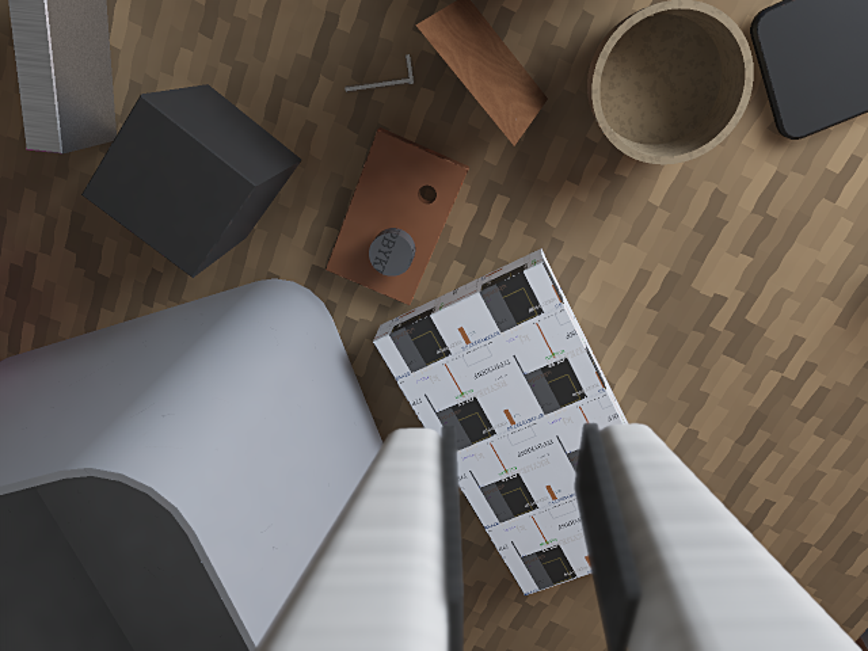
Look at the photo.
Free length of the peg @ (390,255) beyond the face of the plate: 0.013 m
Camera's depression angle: 68°
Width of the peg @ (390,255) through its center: 0.027 m
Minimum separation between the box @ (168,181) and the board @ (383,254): 0.037 m
